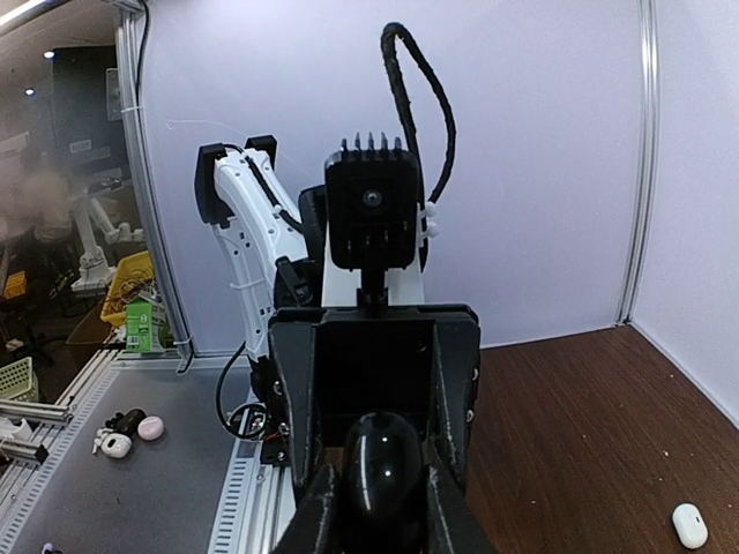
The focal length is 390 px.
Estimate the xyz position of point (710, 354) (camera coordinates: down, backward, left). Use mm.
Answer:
(152, -541, -636)

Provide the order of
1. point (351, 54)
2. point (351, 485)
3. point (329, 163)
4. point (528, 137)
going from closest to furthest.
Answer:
point (351, 485) < point (329, 163) < point (351, 54) < point (528, 137)

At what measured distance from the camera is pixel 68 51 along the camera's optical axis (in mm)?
521

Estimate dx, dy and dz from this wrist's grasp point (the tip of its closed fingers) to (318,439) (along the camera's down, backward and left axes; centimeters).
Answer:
(-0.2, -2.6, 2.0)

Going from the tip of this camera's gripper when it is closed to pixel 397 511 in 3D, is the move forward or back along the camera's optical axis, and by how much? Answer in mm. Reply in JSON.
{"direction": "back", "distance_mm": 18}

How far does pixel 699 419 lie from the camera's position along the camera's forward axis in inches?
18.76

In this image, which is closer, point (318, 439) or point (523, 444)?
point (318, 439)

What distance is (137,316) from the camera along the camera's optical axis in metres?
0.759

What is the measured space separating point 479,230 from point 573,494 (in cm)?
49.2

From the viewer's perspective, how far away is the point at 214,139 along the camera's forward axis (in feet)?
2.043

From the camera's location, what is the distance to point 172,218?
670mm

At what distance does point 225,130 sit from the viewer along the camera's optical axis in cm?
61.9

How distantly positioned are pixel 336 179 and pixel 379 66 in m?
0.555

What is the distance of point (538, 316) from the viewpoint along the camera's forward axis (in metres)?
0.816

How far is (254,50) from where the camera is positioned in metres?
0.567

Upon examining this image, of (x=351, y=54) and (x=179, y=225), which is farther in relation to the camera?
(x=179, y=225)

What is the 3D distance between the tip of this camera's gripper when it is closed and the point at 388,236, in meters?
0.091

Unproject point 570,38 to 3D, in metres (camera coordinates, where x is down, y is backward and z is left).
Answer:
(-0.449, -0.588, -0.373)

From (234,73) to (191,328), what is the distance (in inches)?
20.30

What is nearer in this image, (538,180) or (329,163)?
(329,163)

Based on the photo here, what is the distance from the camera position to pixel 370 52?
587mm

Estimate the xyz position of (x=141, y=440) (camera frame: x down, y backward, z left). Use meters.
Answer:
(0.283, -0.546, 0.398)

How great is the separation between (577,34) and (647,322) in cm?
64.4

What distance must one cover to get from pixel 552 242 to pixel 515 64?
1.194 ft

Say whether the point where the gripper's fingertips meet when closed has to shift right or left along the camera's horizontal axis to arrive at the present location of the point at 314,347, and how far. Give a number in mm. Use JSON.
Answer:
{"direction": "left", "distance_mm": 25}

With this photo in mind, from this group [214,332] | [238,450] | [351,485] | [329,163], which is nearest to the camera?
[351,485]

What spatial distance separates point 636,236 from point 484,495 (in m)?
0.661
